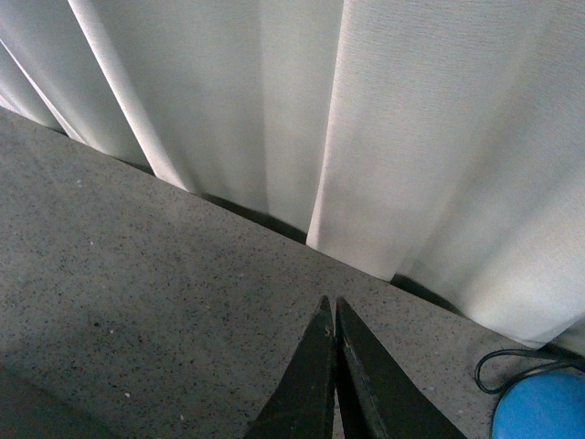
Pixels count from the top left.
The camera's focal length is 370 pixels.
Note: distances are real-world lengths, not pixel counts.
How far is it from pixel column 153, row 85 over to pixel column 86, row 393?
25.7 cm
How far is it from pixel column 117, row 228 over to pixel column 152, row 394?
17.3 cm
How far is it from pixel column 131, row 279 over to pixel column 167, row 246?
4.6 cm
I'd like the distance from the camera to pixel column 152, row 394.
29.0 cm
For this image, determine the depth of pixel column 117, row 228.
37.7 cm
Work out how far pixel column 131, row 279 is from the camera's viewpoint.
34.5 cm
